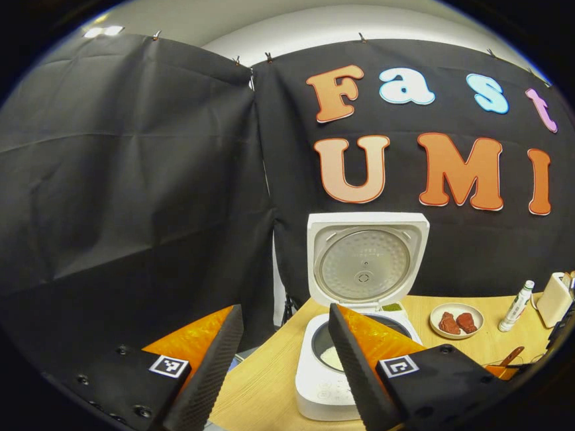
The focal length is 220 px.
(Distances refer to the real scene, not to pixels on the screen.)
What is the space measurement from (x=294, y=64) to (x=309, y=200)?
0.894 meters

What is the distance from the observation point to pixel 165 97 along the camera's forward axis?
0.574 meters

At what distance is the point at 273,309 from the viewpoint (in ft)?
4.177

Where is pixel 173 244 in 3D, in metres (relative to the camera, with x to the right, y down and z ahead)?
(-0.385, 0.109, 0.639)

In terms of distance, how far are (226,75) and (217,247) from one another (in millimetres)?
1005

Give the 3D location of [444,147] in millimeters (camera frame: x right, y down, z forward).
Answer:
(578, -291, 590)

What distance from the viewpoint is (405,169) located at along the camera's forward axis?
0.705 m

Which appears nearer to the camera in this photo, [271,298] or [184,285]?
[184,285]

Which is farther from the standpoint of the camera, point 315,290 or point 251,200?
point 251,200

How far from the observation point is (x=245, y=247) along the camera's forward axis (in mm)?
986

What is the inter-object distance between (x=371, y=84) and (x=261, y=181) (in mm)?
781

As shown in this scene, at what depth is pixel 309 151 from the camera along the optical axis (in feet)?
3.261

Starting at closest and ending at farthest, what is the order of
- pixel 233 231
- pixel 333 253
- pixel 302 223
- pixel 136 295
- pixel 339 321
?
pixel 339 321, pixel 333 253, pixel 136 295, pixel 233 231, pixel 302 223

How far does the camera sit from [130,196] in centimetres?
49.5

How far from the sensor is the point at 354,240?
38.7cm

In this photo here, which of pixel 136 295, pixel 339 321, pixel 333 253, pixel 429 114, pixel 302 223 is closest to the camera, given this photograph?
pixel 339 321

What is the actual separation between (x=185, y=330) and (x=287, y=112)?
1.170 meters

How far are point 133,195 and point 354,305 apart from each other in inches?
27.21

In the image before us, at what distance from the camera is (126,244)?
1.576 ft

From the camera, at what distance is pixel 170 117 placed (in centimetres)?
60.7

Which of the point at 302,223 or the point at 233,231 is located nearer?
the point at 233,231

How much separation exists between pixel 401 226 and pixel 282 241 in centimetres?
85.7

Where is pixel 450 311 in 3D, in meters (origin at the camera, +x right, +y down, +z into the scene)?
(0.572, 0.371, 0.499)
